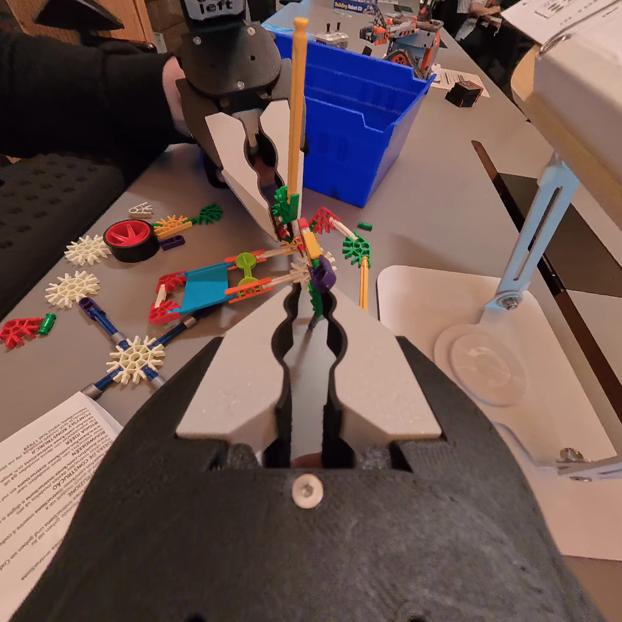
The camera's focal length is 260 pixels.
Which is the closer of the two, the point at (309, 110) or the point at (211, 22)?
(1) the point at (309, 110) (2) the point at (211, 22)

(2)

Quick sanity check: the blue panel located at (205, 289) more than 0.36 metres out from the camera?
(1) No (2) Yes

(1)

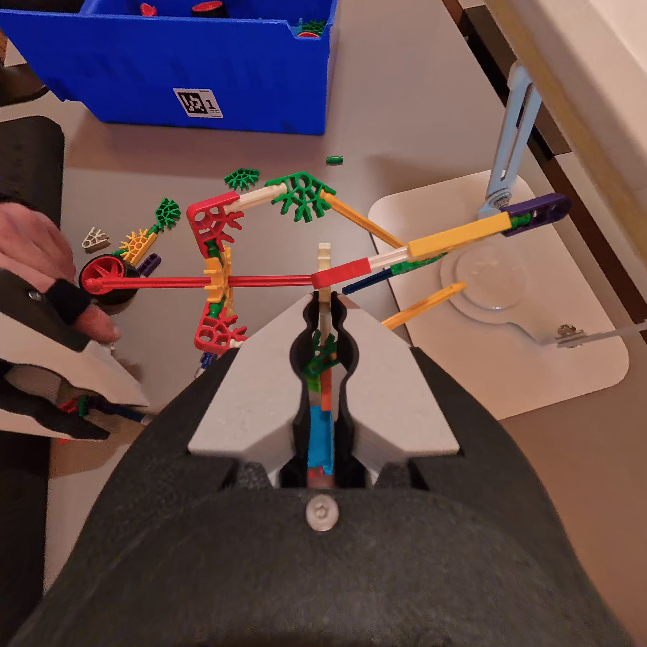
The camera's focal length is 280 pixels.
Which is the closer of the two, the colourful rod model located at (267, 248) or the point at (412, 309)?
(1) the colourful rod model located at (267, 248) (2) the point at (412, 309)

(2)

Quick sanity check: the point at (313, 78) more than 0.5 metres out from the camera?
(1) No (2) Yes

(1)

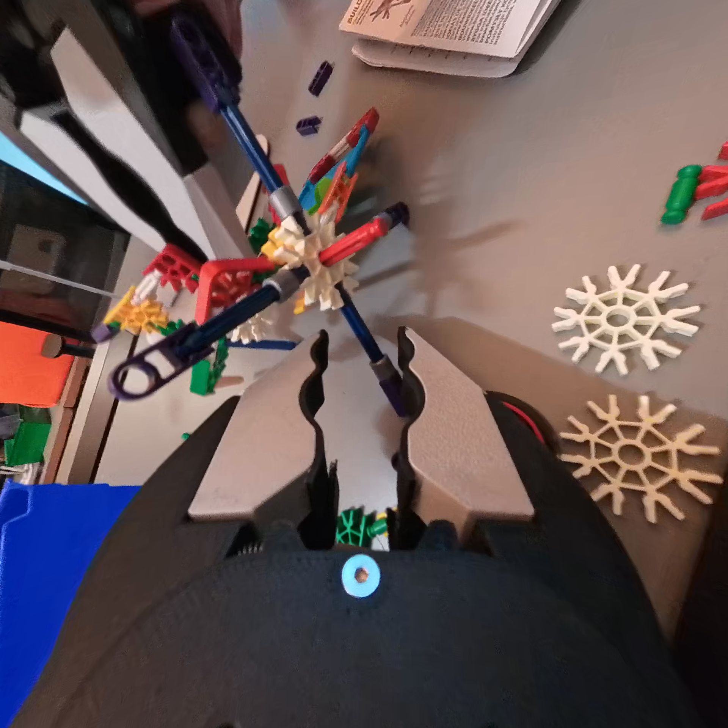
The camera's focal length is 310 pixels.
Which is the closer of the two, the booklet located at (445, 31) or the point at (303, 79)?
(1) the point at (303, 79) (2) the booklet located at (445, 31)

(2)

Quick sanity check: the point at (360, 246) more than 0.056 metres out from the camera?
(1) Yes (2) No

(1)

